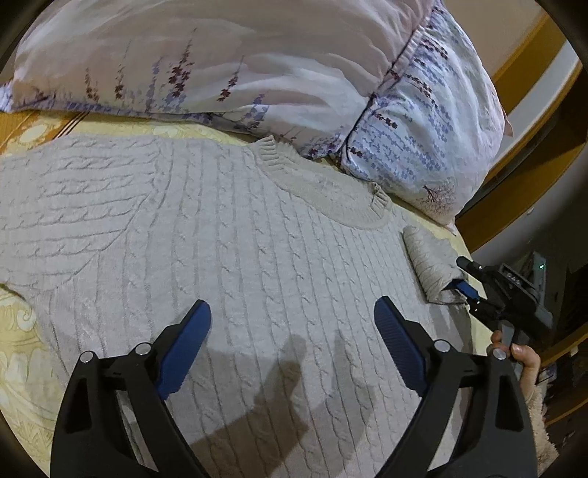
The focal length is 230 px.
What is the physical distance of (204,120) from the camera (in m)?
0.21

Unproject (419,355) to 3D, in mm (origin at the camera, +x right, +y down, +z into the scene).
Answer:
(46, 42, 64)

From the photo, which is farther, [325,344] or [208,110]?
[208,110]

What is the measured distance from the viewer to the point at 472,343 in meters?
0.27

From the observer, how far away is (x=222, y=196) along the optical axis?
0.17m

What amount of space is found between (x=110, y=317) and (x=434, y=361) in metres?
0.15

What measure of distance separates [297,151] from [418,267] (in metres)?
0.22

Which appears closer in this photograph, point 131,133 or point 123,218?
point 123,218

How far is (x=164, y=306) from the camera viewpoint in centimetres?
10.7

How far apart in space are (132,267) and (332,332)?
143mm

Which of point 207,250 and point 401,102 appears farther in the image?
point 401,102

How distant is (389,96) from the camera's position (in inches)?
10.15

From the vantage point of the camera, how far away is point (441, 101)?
0.794ft

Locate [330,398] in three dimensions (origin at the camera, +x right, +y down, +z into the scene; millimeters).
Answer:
(25, 109, 124)

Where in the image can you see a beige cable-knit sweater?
[228,250]

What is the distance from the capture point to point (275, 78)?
0.19m

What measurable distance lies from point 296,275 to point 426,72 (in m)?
0.34

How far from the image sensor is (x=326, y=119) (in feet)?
0.78
